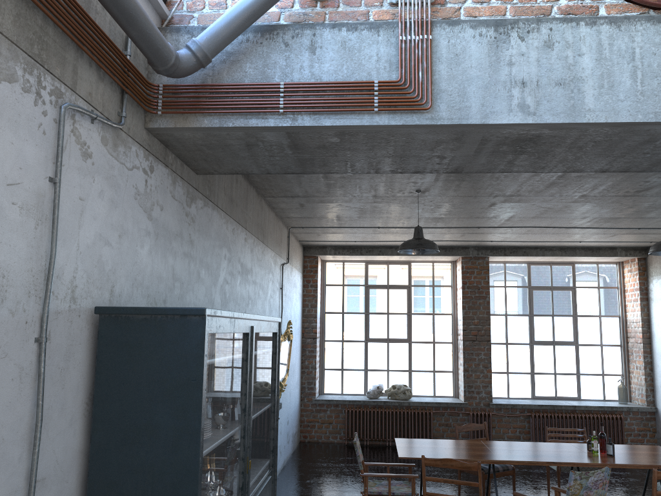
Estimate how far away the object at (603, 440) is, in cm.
634.3
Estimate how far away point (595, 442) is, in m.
6.284
